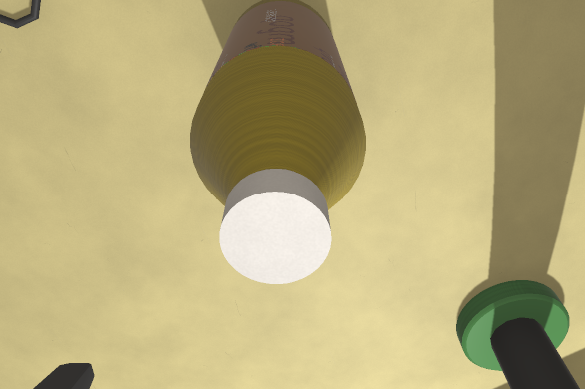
### lateral delta fingertips to the bottle near (x=281, y=136)
Answer in a sentence.
The left/right gap between the gripper fingers and the bottle near (x=281, y=136) measures 2.3 cm to the left.

### To get the tool pointing straight at the spot at (x=482, y=17), which way do I go and by how much? Answer in a sentence.
In the plane normal to the approach direction, the tool must move to align with the spot at (x=482, y=17) by 8.2 cm to the right and 3.7 cm up.

### What is the remaining forward travel for the fingers to reach the spot at (x=482, y=17)? Answer in a sentence.
In the pointing direction, the distance still to close between the jaws and the spot at (x=482, y=17) is 24.7 cm.

### Can you tell me how I should move the hand, sideways, vertically and forward or back, to get to the spot at (x=248, y=94)? Answer in a sentence.
The displacement from the fingertips to the spot at (x=248, y=94) in the end-effector frame is 3.4 cm to the left, 2.8 cm up and 9.2 cm forward.

### Figure out the distance from the fingertips to the spot at (x=432, y=301). Tell me briefly.
The spot at (x=432, y=301) lies roughly 33.3 cm from the fingertips.

